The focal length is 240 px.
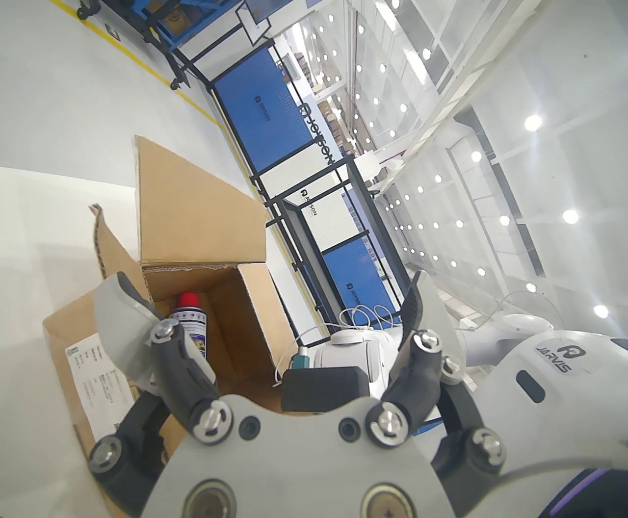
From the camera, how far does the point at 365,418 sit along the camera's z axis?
0.058 metres

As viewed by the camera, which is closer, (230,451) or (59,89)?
(230,451)

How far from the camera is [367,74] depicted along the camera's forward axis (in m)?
4.676

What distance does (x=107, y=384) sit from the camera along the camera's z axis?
0.211 metres

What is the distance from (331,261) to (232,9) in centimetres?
298.4

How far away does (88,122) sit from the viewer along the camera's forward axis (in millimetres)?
1165

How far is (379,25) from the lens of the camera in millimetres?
3639

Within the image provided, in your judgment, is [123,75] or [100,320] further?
[123,75]

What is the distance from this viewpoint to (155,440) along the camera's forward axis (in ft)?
0.238

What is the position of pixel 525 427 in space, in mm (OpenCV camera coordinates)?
(318, 233, 300)

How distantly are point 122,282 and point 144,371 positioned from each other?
3.2 centimetres

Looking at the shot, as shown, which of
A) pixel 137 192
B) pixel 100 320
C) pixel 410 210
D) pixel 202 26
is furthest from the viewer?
pixel 410 210

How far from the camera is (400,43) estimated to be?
361.7cm

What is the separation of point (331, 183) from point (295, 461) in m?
3.069

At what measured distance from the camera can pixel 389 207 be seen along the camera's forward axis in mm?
6095

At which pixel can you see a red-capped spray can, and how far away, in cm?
(187, 313), 36.2 cm

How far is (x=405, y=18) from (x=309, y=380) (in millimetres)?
5289

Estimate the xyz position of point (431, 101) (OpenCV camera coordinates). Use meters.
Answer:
(2.351, -2.906, 4.046)
